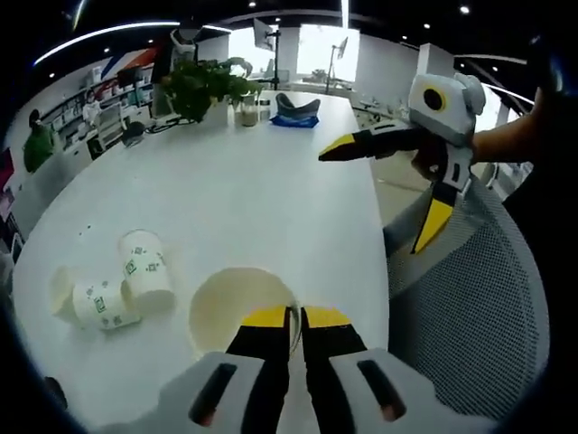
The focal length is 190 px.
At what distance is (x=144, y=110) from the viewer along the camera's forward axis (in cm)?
190.5

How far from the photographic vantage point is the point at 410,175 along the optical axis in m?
2.123

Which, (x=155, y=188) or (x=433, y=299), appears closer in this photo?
(x=433, y=299)

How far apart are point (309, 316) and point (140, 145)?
0.888 m

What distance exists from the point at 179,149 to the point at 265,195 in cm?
38.9

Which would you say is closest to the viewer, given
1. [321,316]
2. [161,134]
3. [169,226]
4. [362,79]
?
[321,316]

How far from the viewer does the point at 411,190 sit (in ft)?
6.196

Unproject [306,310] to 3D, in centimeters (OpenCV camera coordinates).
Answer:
(0.8, 5.4, 10.0)

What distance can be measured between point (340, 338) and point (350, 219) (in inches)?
10.29

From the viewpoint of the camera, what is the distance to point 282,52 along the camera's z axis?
12.989 feet

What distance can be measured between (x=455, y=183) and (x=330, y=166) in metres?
0.334

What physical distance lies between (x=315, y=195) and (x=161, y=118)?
113.0 centimetres

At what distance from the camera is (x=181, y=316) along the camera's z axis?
0.577 ft

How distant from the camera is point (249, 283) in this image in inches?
4.81

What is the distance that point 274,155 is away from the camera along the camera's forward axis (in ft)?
1.526

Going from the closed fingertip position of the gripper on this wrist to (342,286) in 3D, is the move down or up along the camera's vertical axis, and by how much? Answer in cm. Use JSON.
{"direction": "down", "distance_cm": 3.8}

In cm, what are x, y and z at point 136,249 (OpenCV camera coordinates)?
(-18.0, 3.8, 16.4)

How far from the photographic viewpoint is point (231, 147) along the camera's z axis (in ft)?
1.642

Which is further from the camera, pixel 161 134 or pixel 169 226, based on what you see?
pixel 161 134

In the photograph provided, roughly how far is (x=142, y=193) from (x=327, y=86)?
115.85 inches

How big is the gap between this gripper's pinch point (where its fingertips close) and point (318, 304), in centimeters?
10.2

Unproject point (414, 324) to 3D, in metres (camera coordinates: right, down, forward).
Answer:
(0.160, 0.142, 0.185)

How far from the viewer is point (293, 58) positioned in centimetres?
400.6

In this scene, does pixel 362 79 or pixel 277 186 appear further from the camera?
pixel 362 79

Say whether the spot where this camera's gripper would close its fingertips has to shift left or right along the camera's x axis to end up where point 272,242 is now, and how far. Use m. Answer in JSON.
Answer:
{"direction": "left", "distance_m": 0.027}

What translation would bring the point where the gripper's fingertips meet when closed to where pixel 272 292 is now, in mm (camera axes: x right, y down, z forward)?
(-11, 0, -5)

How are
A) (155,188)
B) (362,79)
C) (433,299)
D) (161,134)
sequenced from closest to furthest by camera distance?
(433,299) < (155,188) < (161,134) < (362,79)
